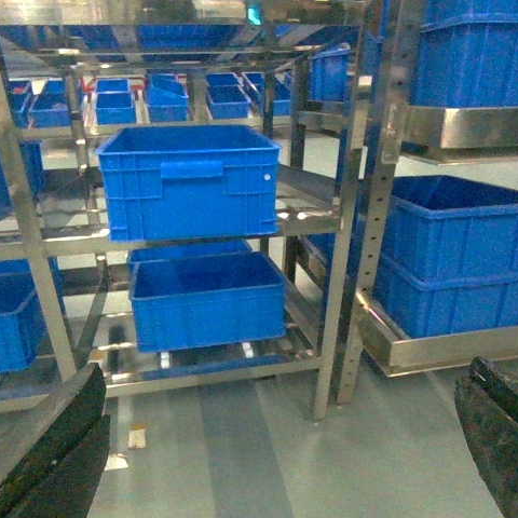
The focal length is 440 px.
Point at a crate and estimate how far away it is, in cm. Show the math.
Pixel: (215, 299)
Opposite edges: (133, 309), (284, 293)
Size in the image = √((284 − 133)² + (309 − 293)²) = 152 px
Actual size ≈ 40.3 cm
Distance from the camera = focal length × actual size / size in the image = 440 × 40.3 / 152 = 116.7 cm
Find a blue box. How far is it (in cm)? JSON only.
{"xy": [452, 227], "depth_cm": 96.6}
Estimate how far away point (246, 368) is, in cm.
113.5
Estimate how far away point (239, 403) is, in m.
1.375
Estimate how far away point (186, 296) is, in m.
1.140
